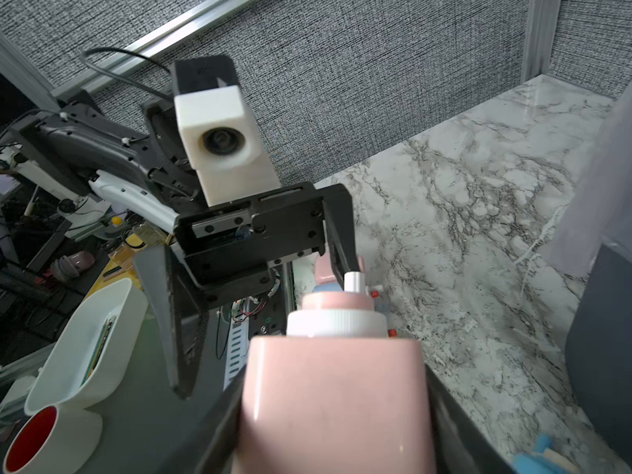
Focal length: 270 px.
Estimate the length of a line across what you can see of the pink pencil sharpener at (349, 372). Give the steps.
Actual size ≈ 5.3 cm
Edge pixels: (246, 372), (424, 372)
Size in the image = 424 - 246 = 178 px
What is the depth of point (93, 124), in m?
0.317
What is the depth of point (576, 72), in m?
0.618
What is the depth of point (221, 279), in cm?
20.4
